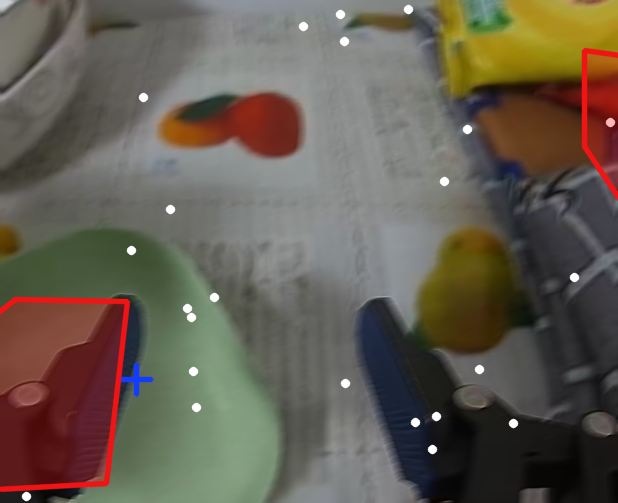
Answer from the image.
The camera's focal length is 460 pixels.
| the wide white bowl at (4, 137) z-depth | 18.2 cm |
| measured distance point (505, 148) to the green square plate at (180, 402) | 21.8 cm |
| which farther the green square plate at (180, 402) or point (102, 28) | point (102, 28) |
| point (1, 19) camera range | 15.5 cm |
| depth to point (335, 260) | 21.8 cm |
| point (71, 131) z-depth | 24.9 cm |
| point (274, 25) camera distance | 30.7 cm |
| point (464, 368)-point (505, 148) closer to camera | point (464, 368) |
